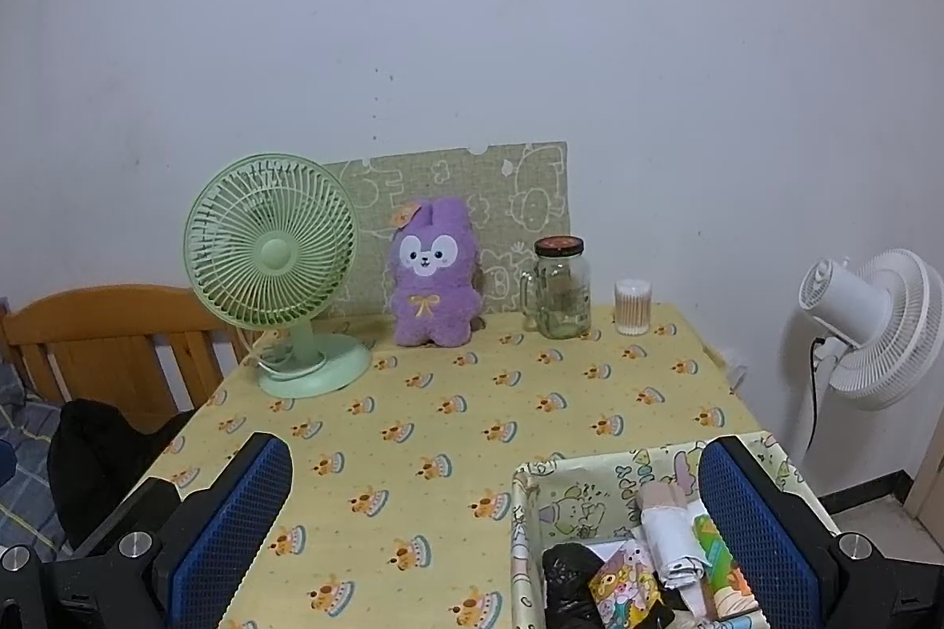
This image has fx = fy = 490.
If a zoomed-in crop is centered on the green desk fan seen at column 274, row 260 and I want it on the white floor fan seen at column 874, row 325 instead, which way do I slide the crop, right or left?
right

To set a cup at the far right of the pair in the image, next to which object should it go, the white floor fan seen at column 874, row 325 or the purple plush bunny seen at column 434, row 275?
the white floor fan

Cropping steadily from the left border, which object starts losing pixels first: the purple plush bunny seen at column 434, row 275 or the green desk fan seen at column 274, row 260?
the green desk fan

